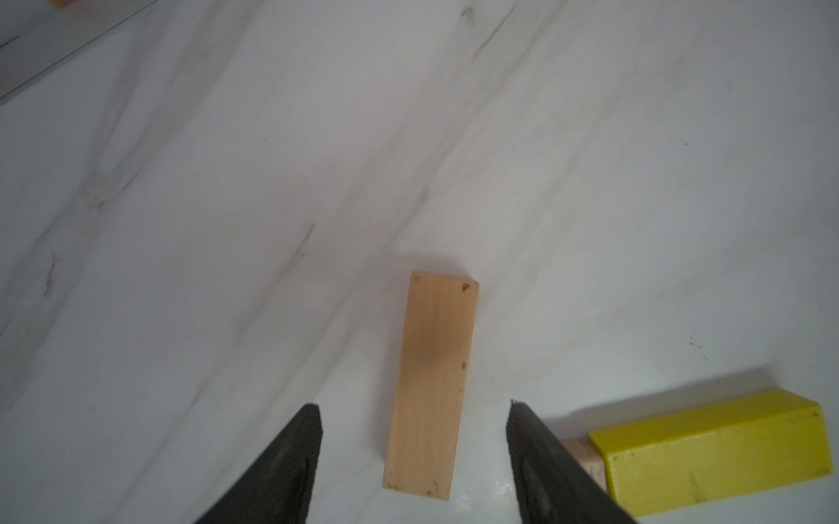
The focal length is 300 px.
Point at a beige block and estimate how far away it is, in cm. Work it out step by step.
Location: (432, 386)
Opposite edges: (415, 494), (446, 275)
Size in the image = sqrt((446 - 415)^2 + (494 - 275)^2) = 221 px
Physical size: about 9.0 cm
Distance = focal length * physical size / size in the image = 300 * 9.0 / 221 = 12.2 cm
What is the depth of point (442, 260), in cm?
13.7
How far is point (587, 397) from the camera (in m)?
0.135
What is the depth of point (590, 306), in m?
0.134
